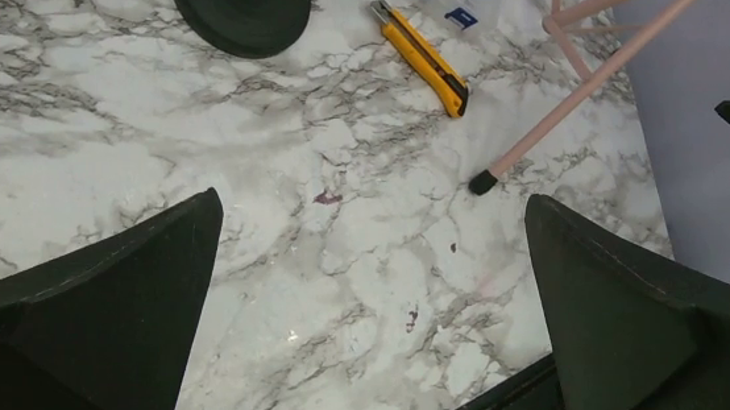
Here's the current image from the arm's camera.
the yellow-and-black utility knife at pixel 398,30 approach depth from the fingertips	318 mm
